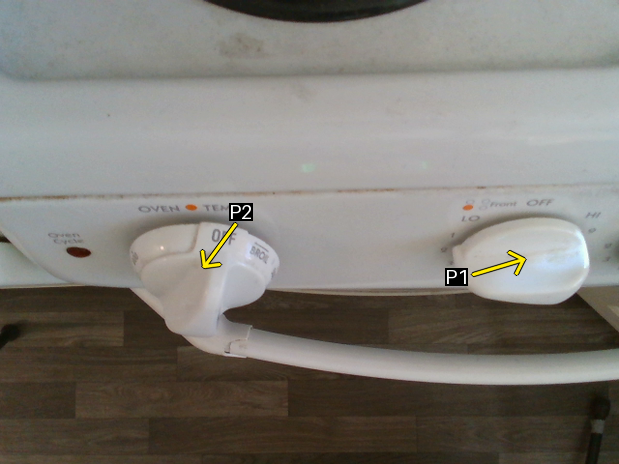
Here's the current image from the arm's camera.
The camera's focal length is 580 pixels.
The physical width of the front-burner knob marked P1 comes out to 34 mm.
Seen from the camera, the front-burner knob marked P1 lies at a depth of 227 mm.
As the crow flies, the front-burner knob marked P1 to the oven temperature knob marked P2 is 121 mm.
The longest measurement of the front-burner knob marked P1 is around 51 mm.
